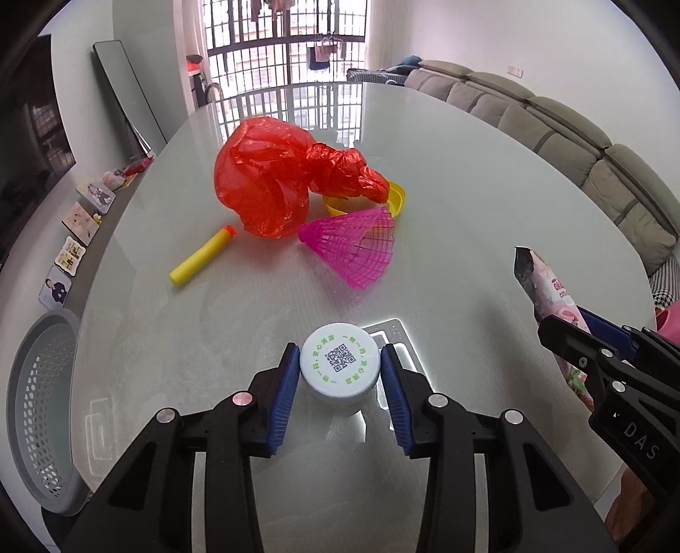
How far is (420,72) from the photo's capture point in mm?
2032

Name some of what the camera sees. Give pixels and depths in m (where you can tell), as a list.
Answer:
- grey sofa [573,128]
- wrapper [548,293]: 0.110 m
- glass table [467,204]
- grey perforated basket [38,409]
- white round jar lid [339,361]: 0.114 m
- pink mesh shuttlecock [357,246]

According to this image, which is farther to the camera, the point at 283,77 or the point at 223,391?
the point at 283,77

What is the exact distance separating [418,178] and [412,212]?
0.255ft

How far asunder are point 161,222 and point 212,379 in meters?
0.203

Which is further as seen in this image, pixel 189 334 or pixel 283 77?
pixel 283 77

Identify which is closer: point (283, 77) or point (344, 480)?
point (344, 480)

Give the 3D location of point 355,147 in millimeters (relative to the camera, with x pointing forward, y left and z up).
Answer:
(345, -23, 201)

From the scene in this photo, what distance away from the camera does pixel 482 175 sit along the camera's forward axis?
314mm

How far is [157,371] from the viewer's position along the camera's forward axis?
0.139 metres

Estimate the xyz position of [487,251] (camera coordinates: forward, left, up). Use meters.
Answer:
(0.212, -0.136, 0.031)

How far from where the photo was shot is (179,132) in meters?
0.479

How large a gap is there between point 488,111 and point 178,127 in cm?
249.1

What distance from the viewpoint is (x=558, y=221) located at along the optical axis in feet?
0.855

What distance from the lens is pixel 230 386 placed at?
138mm

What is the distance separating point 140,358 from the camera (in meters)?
0.142

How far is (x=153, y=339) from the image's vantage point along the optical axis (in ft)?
0.502

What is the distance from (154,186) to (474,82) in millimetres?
2591
